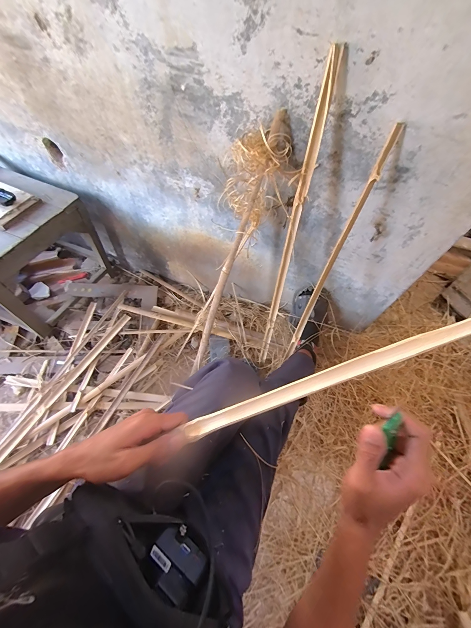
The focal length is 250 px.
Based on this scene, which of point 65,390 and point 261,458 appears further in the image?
point 65,390

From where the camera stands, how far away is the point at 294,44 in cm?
45.2

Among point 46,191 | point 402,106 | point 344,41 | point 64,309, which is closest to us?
point 344,41

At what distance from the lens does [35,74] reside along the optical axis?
665mm

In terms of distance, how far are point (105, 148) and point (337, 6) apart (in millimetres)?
672

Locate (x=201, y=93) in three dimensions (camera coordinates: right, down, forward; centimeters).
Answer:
(-7.6, -49.6, 57.1)

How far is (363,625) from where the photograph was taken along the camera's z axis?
2.116ft

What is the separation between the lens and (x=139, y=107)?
65.3 cm

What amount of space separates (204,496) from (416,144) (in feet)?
2.63

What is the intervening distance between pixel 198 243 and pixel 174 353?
1.502 ft

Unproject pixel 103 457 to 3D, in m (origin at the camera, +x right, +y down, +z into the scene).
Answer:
(-0.152, 0.166, 0.293)

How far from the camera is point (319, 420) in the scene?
906 millimetres

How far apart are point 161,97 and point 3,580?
2.762 feet

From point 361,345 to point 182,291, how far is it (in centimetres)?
82.6

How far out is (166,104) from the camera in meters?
0.62

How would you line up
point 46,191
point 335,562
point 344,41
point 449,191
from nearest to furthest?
point 335,562, point 344,41, point 449,191, point 46,191

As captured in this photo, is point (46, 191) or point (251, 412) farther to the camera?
point (46, 191)

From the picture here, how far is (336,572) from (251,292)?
910 mm

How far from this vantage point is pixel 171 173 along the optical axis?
75.3 cm

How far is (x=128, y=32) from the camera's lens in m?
0.53

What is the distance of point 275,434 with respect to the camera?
1.710 ft

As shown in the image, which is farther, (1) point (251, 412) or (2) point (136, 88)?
(2) point (136, 88)

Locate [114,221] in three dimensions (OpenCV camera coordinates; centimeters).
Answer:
(-50.2, -38.3, 105.2)
